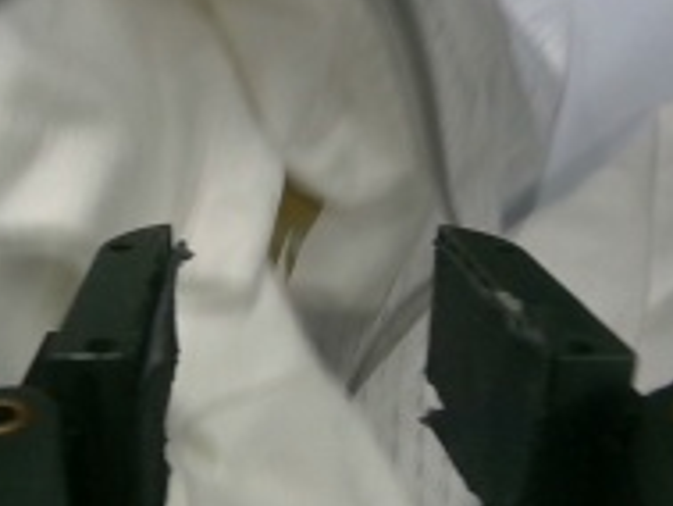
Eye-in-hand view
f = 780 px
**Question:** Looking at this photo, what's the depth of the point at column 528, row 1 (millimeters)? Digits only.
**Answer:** 373

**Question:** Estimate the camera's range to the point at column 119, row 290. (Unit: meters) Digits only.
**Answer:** 0.082

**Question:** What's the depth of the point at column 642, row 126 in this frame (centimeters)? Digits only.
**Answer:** 34.0

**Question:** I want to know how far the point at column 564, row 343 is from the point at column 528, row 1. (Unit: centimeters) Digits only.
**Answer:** 32.9

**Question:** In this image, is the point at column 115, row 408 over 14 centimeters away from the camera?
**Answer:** No.

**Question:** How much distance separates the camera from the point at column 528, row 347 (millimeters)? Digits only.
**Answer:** 79

